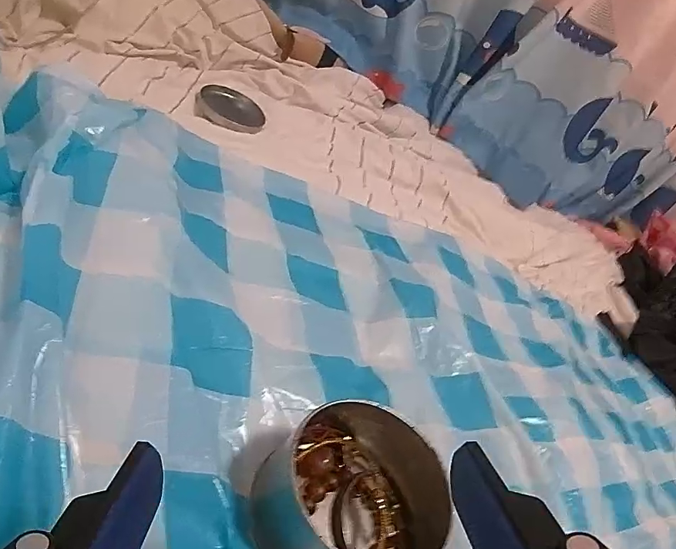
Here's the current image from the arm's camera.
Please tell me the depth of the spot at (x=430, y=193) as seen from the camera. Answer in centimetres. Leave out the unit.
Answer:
78.9
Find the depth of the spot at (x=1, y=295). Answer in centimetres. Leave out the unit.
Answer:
20.4
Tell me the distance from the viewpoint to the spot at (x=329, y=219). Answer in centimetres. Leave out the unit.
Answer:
52.0
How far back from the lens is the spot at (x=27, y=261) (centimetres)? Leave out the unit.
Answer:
19.9
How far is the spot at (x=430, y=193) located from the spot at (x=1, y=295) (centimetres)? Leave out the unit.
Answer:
68.8
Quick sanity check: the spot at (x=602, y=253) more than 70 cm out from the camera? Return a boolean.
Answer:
True
